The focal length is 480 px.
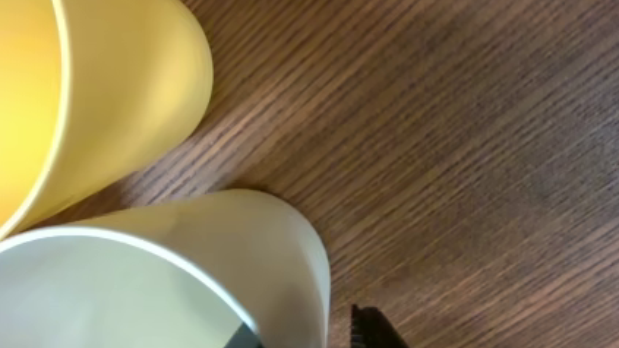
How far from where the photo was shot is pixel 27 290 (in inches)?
4.40

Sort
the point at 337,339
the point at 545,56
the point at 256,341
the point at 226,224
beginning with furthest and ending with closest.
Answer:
the point at 337,339 > the point at 545,56 > the point at 226,224 > the point at 256,341

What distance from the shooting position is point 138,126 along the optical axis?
10.6 centimetres

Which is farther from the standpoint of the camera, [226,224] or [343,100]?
[343,100]

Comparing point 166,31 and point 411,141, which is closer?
point 166,31

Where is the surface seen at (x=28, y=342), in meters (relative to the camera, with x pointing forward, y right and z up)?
(0.116, -0.066, -0.040)

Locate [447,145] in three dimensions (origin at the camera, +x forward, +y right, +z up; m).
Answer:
(0.145, 0.043, 0.009)

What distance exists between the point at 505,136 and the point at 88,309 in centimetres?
12.9

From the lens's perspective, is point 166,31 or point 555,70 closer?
point 166,31

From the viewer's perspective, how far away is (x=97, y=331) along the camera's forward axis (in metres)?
0.14

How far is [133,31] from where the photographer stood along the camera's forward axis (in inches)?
3.77

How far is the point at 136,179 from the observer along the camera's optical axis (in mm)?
168

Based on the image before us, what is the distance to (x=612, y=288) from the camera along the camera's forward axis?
142mm

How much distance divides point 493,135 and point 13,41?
0.480 ft

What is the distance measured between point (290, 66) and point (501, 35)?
0.07 metres

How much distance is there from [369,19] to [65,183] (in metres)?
0.10

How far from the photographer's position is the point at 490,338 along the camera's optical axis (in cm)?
15.2

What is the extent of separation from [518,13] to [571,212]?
0.202 feet

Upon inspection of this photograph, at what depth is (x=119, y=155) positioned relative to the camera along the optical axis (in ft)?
0.34

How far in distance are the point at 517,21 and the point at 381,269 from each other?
3.43 inches

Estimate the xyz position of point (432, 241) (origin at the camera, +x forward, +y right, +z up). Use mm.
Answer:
(151, 39, -22)

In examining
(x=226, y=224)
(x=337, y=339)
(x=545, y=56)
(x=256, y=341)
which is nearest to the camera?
(x=256, y=341)

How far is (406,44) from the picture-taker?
14.2cm
